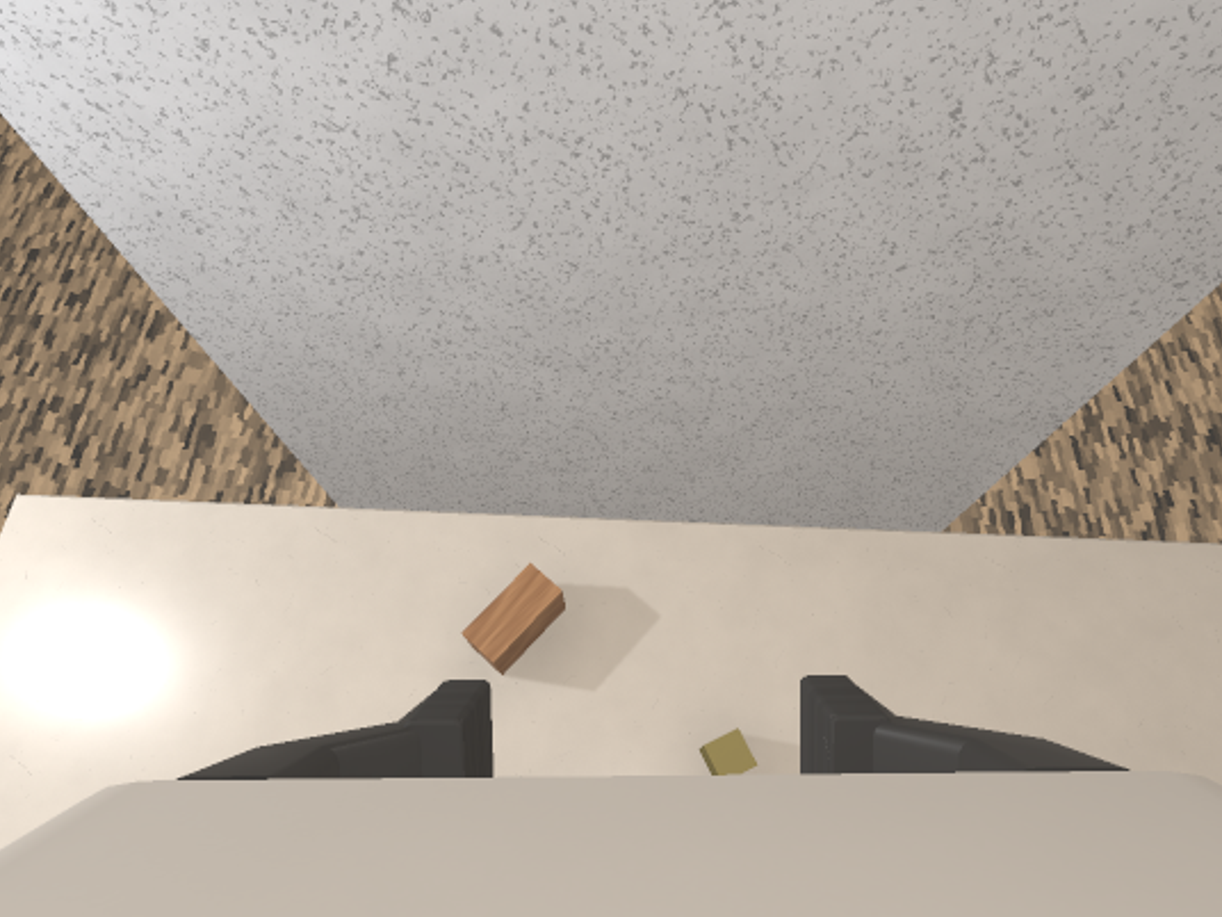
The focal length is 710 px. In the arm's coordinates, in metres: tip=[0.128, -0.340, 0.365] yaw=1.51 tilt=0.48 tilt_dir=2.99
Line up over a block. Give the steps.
Block: pixel (728, 756)
Where the gripper would land: (622, 795)
Gap right in the image ≈ 0.063 m
Gap up in the image ≈ 0.021 m
Image right, in the arm's axes = (cos(yaw), sin(yaw)) = (cos(1.51), sin(1.51)) = (0.061, 0.998)
Image up, in the arm's axes = (-sin(yaw), cos(yaw)) = (-0.998, 0.061)
Move = gap right * image right + gap up * image up = 0.063 * (0.061, 0.998) + 0.021 * (-0.998, 0.061) = (-0.017, 0.064) m
Goal = tip + move = (0.128, -0.340) + (-0.017, 0.064) = (0.111, -0.276) m
Distance to move = sqrt((-0.017)^2 + 0.064^2) = 0.066 m
Lined up before moving (within 0.02 m)? 0.066 >= 0.02, so no
